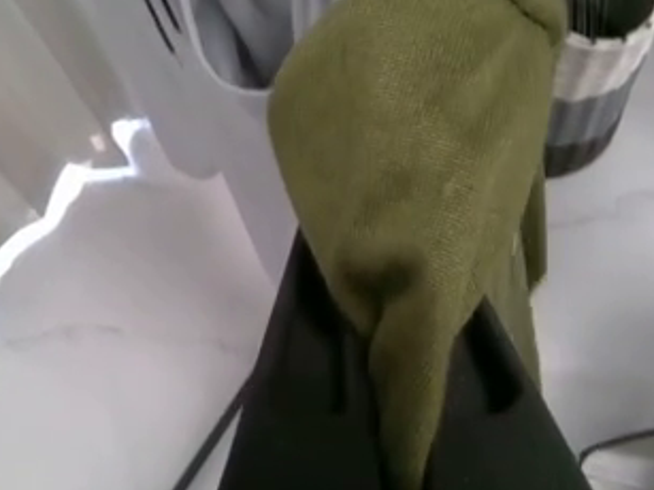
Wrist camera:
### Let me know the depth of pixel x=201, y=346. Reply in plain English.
Looking through the camera, pixel x=201, y=346 is about 124 centimetres away.

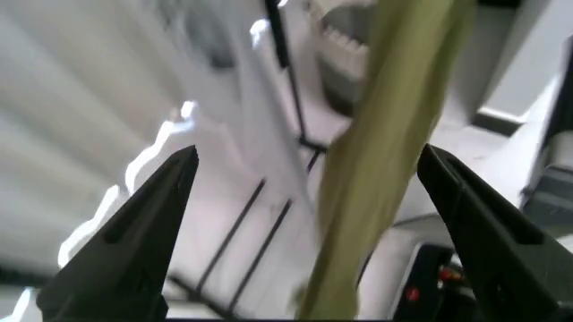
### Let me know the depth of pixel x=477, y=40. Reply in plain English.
Looking through the camera, pixel x=477, y=40 is about 138 centimetres away.

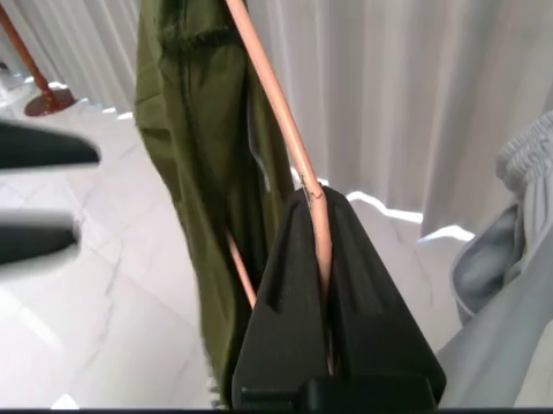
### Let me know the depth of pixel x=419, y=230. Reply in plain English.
Looking through the camera, pixel x=419, y=230 is about 144 centimetres away.

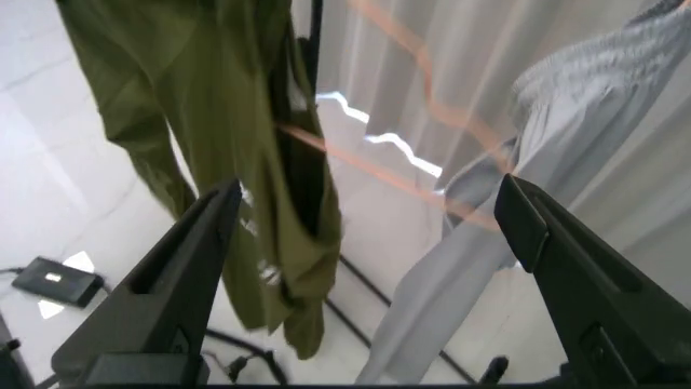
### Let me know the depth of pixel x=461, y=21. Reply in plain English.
Looking through the camera, pixel x=461, y=21 is about 113 centimetres away.

